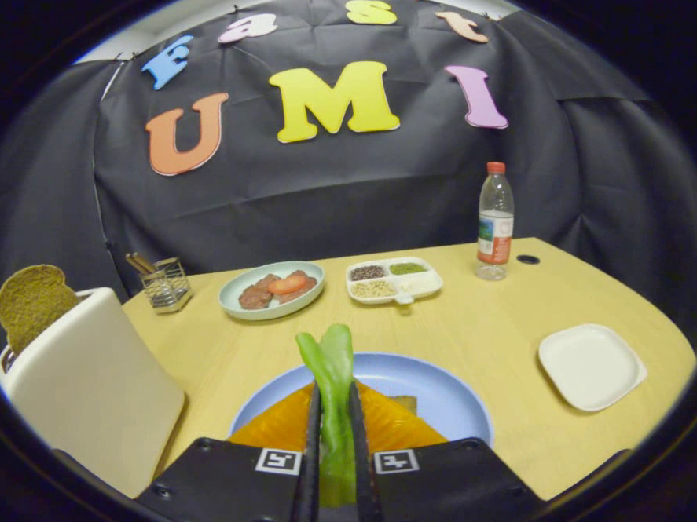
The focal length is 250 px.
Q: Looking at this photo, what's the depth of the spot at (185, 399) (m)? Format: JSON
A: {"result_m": 0.194}
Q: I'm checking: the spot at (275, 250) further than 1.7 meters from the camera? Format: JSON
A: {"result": false}
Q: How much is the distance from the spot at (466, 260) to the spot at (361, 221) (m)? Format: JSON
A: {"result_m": 0.326}
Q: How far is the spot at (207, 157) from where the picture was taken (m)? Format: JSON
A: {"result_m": 0.619}
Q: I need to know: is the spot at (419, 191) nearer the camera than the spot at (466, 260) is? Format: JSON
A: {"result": false}
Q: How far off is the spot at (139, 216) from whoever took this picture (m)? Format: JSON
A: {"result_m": 0.626}
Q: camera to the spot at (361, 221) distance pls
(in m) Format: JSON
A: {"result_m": 0.721}
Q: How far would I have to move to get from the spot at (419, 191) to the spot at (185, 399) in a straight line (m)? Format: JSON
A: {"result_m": 0.752}
